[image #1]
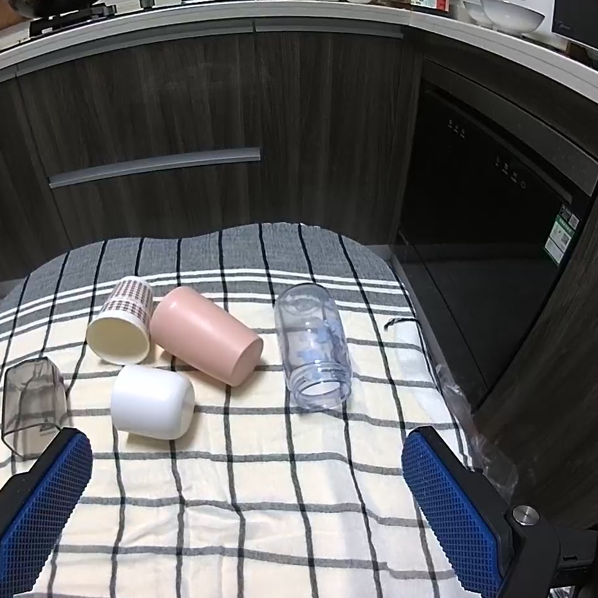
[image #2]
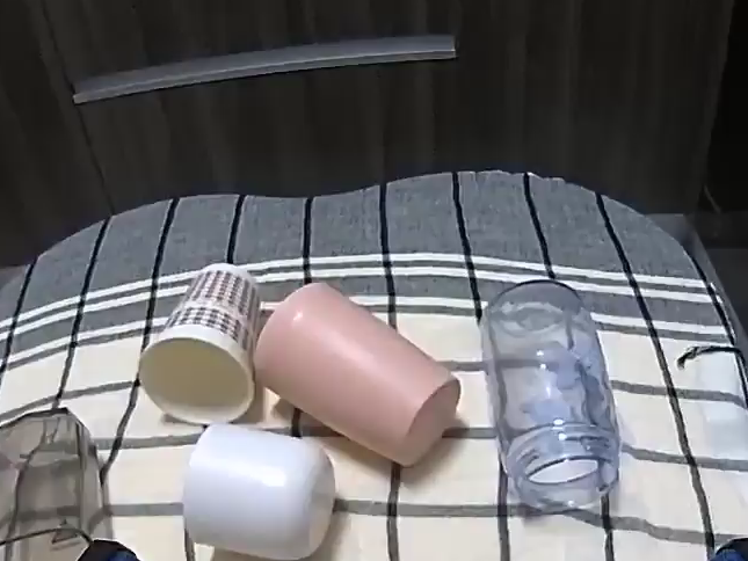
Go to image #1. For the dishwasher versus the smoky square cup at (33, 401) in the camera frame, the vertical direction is up.
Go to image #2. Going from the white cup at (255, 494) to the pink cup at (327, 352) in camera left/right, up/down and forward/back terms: 2.9 cm to the right, 6.9 cm up and 5.8 cm forward.
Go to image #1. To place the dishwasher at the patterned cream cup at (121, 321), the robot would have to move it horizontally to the left in the image.
